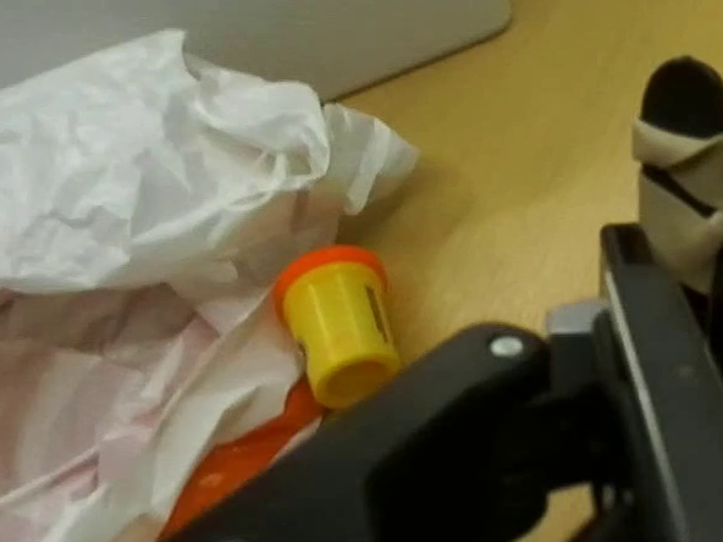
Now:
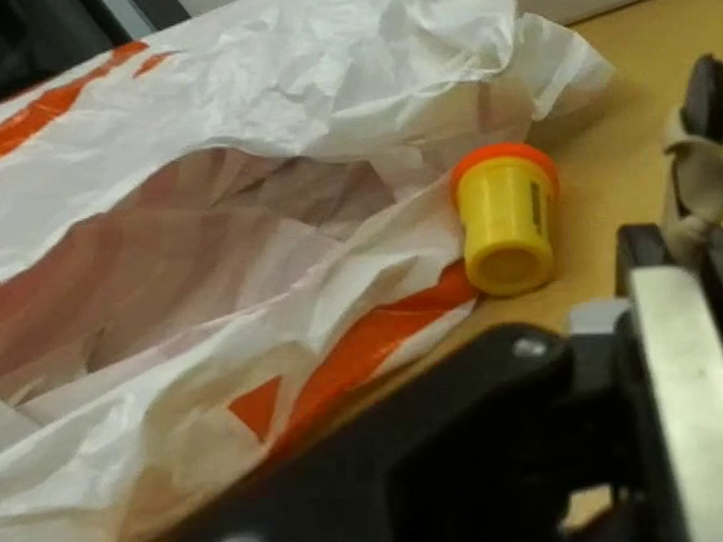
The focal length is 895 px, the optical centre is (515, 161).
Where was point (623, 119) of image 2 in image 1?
[430, 196]
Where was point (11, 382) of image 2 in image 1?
out of view
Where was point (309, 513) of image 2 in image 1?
on the gripper
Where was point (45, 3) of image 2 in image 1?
out of view
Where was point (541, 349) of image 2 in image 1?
on the gripper
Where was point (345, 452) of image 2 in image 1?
on the gripper
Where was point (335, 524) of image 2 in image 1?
on the gripper
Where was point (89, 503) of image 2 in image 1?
out of view
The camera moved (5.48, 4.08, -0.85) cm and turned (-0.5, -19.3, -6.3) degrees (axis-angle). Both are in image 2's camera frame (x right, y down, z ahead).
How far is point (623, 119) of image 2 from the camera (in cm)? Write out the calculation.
Same point in image 1: (430, 196)
Lens distortion: small
With the camera's turn undone = (430, 196) rotated by (0.5, 19.3, 6.3) degrees = (732, 196)
Disparity in x = 732 − 623 = 109 px
Pixels from centre = 732 − 515 = 217 px
Depth = (focal length × move right − pixels from centre × move ahead) ÷ disparity = (895 × 5.48 − 217 × (-0.85)) ÷ 109 = (4904.6 − (-184.45)) ÷ 109 = 5089.05 ÷ 109 = 46.7 cm
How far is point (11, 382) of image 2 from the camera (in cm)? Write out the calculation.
Same point in image 1: out of view, so can't triangulate
Depth ≈ 46.8 cm
